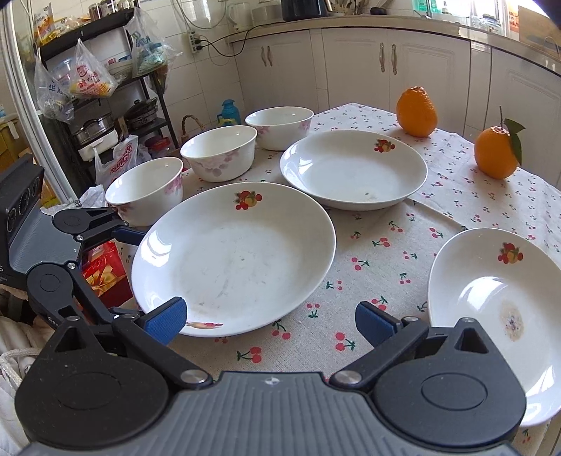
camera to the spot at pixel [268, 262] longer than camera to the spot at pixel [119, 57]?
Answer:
No.
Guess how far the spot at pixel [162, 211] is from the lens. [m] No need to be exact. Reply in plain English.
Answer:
Relative to the camera, the spot at pixel [162, 211] sits at a depth of 0.29 meters.
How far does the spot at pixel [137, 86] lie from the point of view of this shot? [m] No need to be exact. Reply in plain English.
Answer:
The picture puts the spot at pixel [137, 86] at a depth of 1.31 meters.
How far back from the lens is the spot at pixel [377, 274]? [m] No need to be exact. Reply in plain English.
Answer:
The picture puts the spot at pixel [377, 274] at a depth of 0.21 meters.
